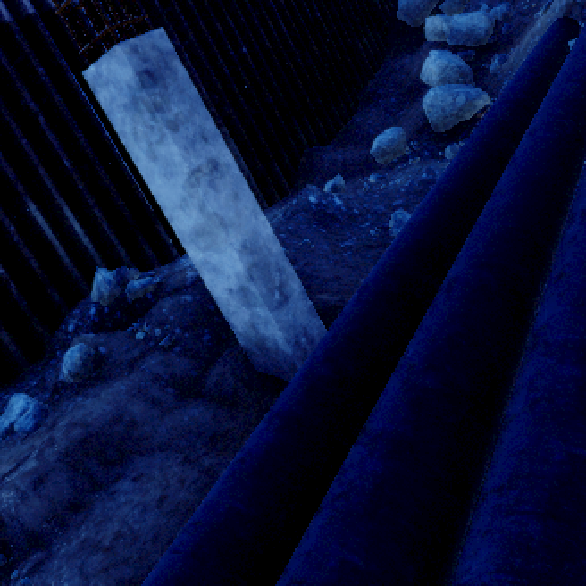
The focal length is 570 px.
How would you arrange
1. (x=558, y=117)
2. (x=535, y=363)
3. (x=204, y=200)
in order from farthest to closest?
(x=558, y=117)
(x=204, y=200)
(x=535, y=363)

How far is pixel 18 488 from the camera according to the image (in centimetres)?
510

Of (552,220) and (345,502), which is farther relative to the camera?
(552,220)

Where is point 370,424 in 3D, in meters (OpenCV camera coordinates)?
(0.42, 0.74, 3.44)

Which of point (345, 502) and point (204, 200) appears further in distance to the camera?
point (204, 200)

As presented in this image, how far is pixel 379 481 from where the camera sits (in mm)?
2997

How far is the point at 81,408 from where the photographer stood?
5.93 meters

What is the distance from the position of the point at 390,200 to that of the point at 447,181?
3640mm

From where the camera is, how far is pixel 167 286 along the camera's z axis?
7.95 meters

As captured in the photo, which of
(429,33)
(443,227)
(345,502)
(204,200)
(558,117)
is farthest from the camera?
(429,33)

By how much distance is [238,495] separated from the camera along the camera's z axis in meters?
3.39

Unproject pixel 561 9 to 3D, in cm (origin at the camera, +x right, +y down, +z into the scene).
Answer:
(567, -611, 1273)

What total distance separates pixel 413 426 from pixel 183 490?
8.69 ft

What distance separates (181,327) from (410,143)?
830 cm

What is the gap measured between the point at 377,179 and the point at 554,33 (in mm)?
4343

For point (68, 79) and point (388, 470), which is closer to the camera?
point (388, 470)

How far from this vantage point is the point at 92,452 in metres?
5.51

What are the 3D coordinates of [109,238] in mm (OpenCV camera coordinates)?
(-3143, -939, 9370)

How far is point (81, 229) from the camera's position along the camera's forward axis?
8.95m

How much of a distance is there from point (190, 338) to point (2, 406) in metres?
2.56

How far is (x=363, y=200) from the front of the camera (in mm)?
10183

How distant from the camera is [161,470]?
17.5 feet

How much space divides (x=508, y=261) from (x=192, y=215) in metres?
2.70
